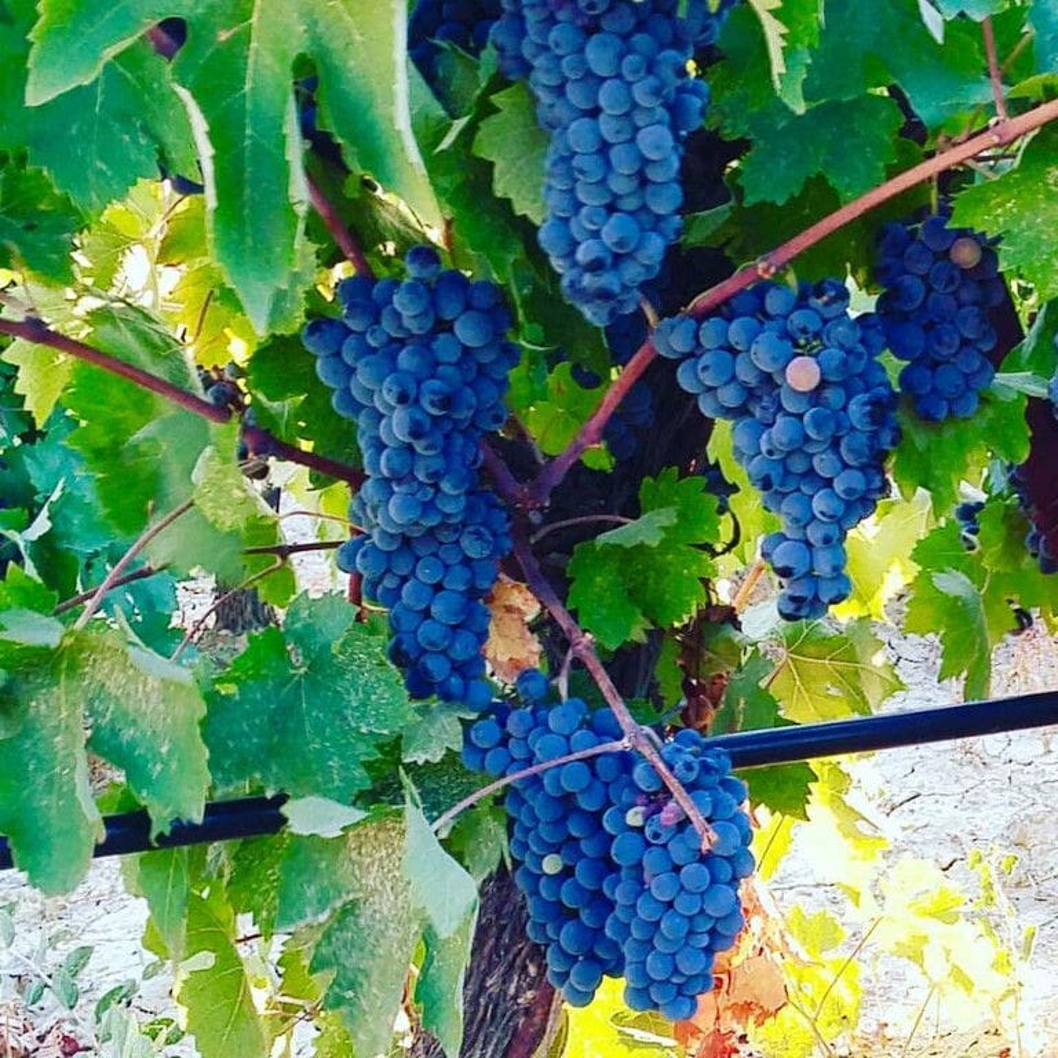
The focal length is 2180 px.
Looking at the picture, what's the actual width of the green leaf at [307, 703]? Report lengths in cm. Reply in plain English. 9.6 cm wide.
From this photo, how wide is the vine stem at [605, 685]? Report lengths in cm. Reply in plain English. About 0.6 cm.
Need to know how long the blue grape at [423, 458] is before moving on. Report lengths in cm. Reply in plain English. 18.7 cm end to end.
